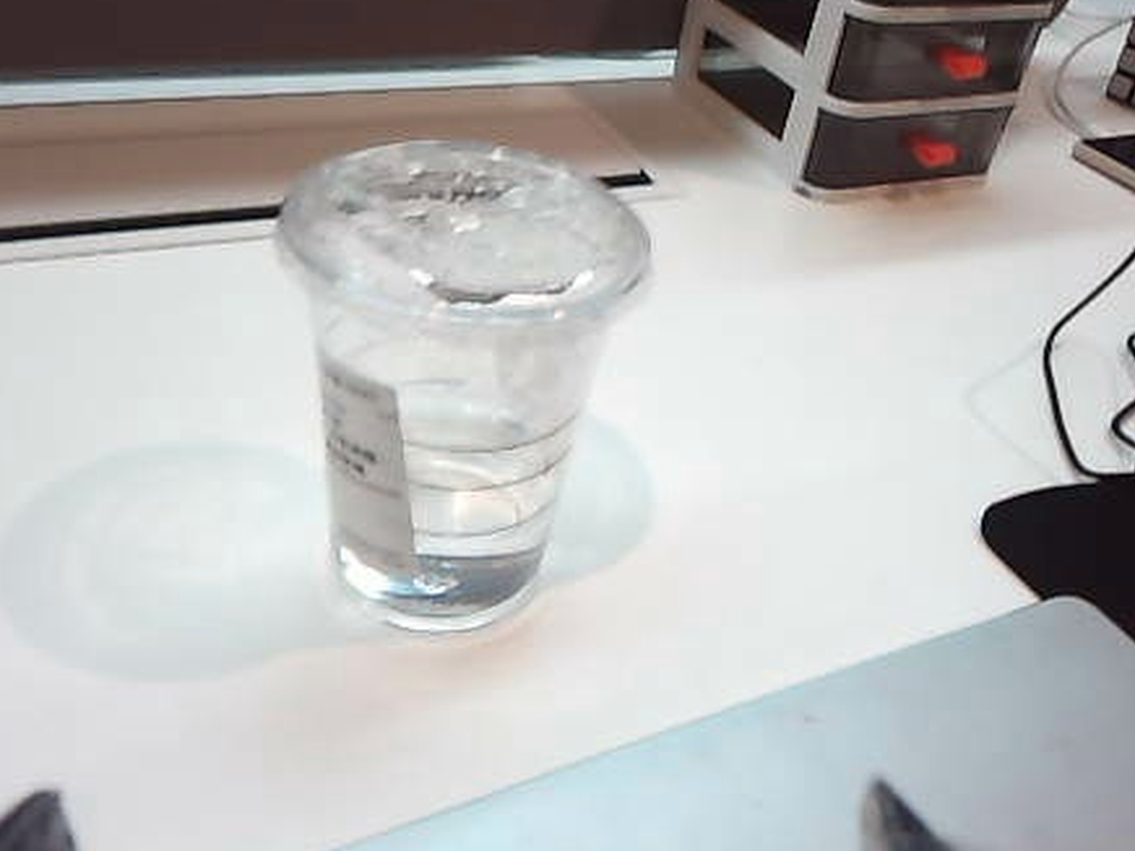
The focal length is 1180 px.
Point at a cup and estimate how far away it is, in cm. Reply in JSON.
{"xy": [464, 266], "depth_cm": 28.5}
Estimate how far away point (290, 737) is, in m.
0.310
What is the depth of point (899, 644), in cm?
37.0
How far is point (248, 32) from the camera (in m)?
0.625
